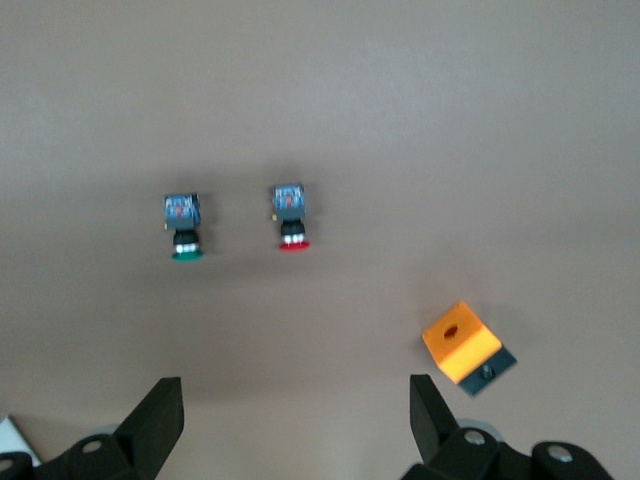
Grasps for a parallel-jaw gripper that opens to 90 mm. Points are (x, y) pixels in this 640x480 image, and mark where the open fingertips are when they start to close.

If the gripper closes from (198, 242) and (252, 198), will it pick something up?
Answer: No

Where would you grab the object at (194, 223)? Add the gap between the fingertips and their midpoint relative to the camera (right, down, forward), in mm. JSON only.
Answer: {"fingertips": [[163, 251], [214, 206]], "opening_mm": 88, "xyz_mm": [-163, -15, 472]}

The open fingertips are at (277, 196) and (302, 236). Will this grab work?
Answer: No

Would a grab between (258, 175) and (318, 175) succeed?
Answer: No

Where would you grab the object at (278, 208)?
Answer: [[266, 218], [313, 214]]

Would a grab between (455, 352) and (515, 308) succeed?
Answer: No

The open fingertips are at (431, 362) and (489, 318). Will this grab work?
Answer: Yes

